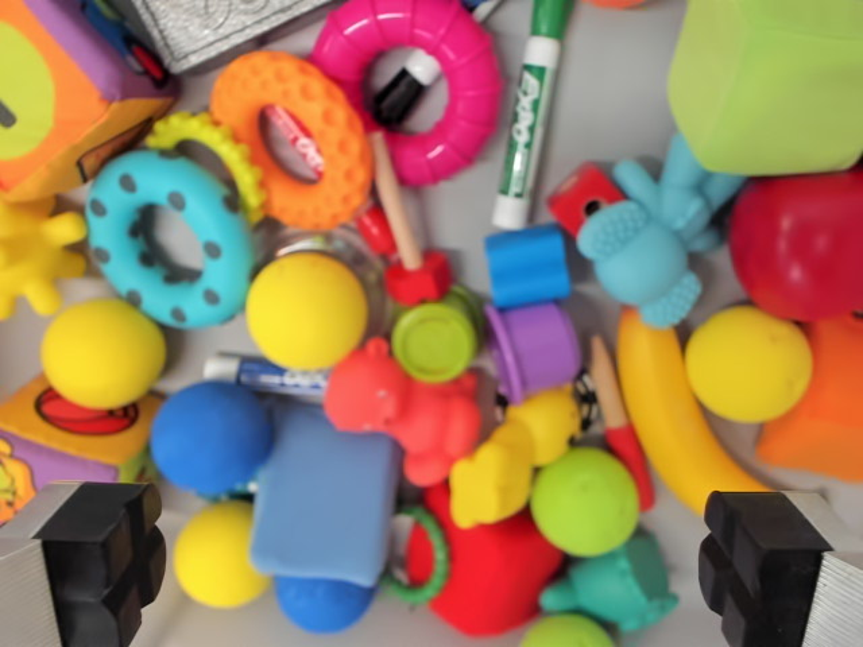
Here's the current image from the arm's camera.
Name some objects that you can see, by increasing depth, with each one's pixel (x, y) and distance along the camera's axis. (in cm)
- green cube block: [757, 86]; 27.6 cm
- pink ring: [353, 35]; 31.2 cm
- orange ring: [256, 80]; 31.3 cm
- yellow ball: [305, 310]; 33.5 cm
- green marker: [542, 53]; 33.6 cm
- blue elephant toy: [639, 247]; 34.0 cm
- yellow ball: [746, 364]; 35.0 cm
- purple toy cup: [534, 349]; 35.0 cm
- yellow ball: [99, 353]; 35.2 cm
- yellow banana toy: [490, 485]; 35.5 cm
- blue ball: [209, 438]; 35.5 cm
- turquoise spotted ring: [122, 241]; 36.4 cm
- red hippo toy: [436, 426]; 37.3 cm
- yellow banana toy: [673, 430]; 37.7 cm
- blue sponge block: [325, 500]; 38.1 cm
- yellow ball: [213, 566]; 39.1 cm
- blue ball: [313, 605]; 39.1 cm

